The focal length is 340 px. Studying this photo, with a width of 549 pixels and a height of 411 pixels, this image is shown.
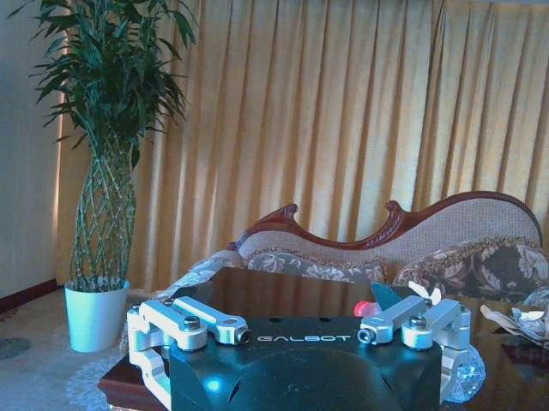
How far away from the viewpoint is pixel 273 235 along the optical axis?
187.1 centimetres

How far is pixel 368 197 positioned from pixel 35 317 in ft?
7.641

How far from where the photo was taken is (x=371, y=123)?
2.365 m

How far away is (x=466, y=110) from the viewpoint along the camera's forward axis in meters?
2.343

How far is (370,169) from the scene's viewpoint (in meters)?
2.383

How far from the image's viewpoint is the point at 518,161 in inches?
91.61

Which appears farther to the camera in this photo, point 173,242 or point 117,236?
point 173,242

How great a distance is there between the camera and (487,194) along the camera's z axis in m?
1.839

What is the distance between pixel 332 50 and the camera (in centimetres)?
235.9

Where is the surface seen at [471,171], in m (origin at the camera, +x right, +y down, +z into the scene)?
(1.369, -0.267, 2.354)

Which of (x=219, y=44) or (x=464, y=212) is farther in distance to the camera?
(x=219, y=44)

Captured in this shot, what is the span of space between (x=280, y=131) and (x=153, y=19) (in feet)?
3.386

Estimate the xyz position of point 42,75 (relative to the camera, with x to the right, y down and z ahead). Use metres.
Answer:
(-1.567, -0.901, 2.250)

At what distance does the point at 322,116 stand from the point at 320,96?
0.139 metres

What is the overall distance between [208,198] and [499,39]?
2310 mm

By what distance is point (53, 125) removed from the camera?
2351mm

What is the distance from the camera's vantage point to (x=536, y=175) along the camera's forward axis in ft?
7.617

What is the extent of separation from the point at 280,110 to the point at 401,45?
943 millimetres

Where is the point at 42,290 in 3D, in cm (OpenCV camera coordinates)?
(-171.7, 59.8, 246.4)

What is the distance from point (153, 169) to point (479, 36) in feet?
8.157
